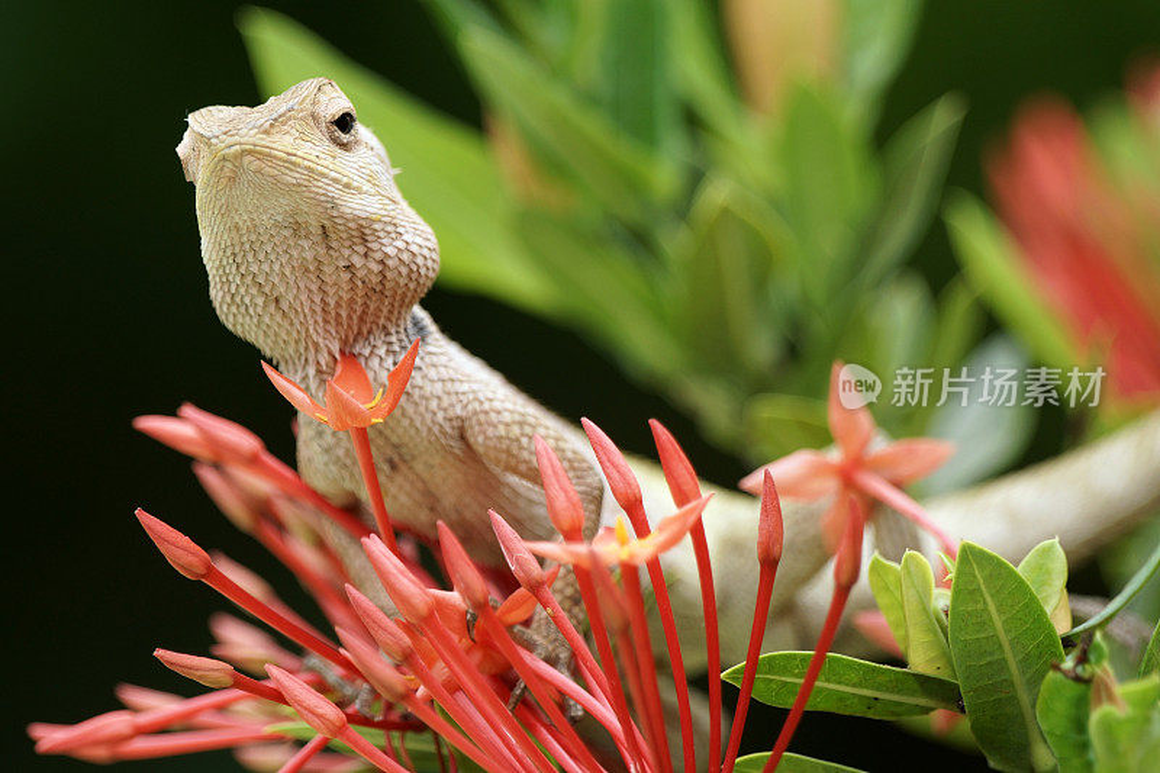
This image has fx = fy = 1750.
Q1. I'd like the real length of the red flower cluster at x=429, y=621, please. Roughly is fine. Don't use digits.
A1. ten centimetres

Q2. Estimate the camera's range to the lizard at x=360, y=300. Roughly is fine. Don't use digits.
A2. twenty-two centimetres

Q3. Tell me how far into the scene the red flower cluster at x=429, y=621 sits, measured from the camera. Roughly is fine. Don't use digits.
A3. twenty centimetres

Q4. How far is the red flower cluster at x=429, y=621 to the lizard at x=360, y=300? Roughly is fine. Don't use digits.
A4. four centimetres

